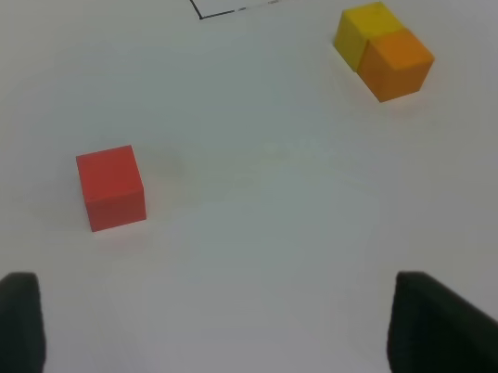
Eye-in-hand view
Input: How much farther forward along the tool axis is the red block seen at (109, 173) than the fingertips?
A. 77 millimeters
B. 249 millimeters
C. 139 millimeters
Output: B
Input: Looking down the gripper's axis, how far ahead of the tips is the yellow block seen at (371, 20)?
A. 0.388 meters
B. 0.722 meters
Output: A
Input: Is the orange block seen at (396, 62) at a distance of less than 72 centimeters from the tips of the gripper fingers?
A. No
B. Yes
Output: B
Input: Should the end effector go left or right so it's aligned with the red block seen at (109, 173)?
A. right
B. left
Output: B
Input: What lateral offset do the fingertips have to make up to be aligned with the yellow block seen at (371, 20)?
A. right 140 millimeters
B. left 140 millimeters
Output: A
